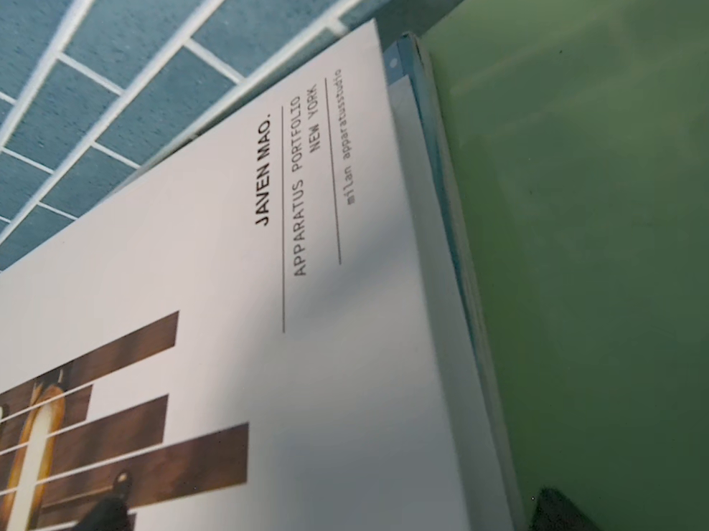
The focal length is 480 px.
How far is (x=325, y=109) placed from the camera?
161 millimetres

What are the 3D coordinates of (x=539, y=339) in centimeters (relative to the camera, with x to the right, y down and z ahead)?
(4.3, 1.6, 12.0)

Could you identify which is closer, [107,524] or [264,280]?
[107,524]

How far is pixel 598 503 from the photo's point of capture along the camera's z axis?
0.333 ft

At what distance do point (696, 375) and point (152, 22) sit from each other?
23.9 cm

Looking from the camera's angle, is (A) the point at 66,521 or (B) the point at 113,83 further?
(B) the point at 113,83

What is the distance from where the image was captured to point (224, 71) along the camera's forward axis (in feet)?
0.81

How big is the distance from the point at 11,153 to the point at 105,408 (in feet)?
0.84

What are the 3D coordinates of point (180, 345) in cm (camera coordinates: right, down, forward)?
(-5.7, 2.4, 15.5)

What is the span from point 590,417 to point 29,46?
28.9cm

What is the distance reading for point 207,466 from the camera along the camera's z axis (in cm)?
12.8

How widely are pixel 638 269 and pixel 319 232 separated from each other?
0.08 metres

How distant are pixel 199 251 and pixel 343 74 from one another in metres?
0.08

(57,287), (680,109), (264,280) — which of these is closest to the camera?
(680,109)

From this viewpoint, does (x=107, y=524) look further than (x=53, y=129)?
No

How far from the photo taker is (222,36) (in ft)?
0.74

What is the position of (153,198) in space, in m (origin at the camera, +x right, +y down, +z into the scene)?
(-0.087, -0.027, 0.201)

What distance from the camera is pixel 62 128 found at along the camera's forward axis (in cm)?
29.5

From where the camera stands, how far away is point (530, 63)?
0.15 metres

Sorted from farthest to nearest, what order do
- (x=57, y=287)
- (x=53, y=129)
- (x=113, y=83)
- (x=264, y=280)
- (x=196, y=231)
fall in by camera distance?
(x=53, y=129)
(x=113, y=83)
(x=57, y=287)
(x=196, y=231)
(x=264, y=280)

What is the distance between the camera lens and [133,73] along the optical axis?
0.819 ft

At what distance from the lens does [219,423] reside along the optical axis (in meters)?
0.13

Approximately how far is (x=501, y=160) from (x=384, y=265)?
0.160ft
